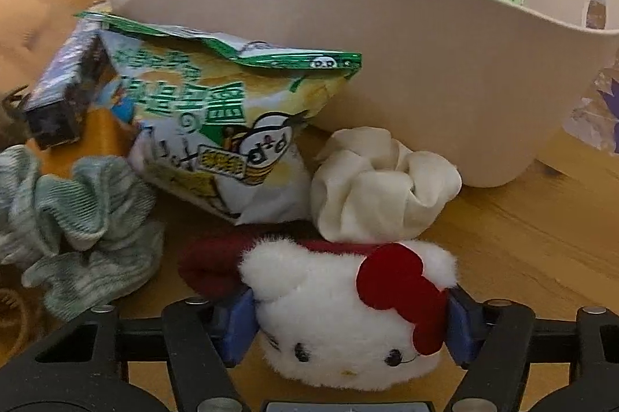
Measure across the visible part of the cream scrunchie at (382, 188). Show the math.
True span ≈ 5.6 cm
Opposite edges: (310, 185), (461, 185)
Span in pixels = 461 − 310 = 151 px
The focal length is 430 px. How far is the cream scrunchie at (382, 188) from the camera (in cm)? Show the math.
Depth = focal length × true span / span in pixels = 430 × 5.6 / 151 = 15.9 cm
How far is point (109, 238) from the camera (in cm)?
15.0
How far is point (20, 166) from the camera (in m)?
0.129
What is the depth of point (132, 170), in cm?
15.3
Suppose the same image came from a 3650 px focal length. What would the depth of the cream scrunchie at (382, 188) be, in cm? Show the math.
Depth = focal length × true span / span in pixels = 3650 × 5.6 / 151 = 135.4 cm
